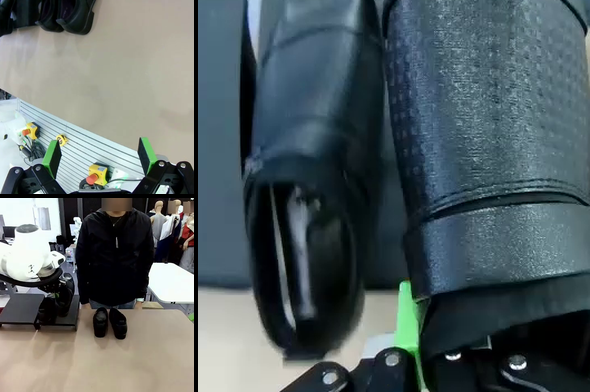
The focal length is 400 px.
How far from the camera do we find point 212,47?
292mm

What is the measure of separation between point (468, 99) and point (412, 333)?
0.244ft

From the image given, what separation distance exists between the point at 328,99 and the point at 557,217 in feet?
0.543

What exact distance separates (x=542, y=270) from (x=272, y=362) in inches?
13.86

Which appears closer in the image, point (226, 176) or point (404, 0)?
point (404, 0)

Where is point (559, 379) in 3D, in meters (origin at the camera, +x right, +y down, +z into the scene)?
(0.041, 0.047, 0.090)

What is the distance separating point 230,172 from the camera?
1.008 feet

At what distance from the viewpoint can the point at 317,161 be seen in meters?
0.207

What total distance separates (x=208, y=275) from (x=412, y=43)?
27.9cm

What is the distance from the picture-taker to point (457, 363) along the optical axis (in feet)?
0.344

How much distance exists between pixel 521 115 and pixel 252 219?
0.167 meters

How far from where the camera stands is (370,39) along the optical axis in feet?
0.842

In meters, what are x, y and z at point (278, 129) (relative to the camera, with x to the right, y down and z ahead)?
(-0.067, -0.038, 0.225)

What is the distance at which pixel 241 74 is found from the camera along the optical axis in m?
0.298

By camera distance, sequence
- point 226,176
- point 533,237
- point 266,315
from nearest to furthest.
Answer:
point 533,237 → point 266,315 → point 226,176

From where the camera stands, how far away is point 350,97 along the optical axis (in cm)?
23.7

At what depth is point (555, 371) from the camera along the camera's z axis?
93 millimetres

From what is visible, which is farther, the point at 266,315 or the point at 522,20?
the point at 266,315

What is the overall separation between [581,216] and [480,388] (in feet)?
0.187

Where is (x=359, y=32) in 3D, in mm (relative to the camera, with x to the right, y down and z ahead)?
(-25, -109, 255)

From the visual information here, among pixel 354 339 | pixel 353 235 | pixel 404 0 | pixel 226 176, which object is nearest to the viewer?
pixel 404 0

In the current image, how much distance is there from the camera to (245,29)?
0.295m

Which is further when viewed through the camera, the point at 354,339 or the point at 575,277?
the point at 354,339
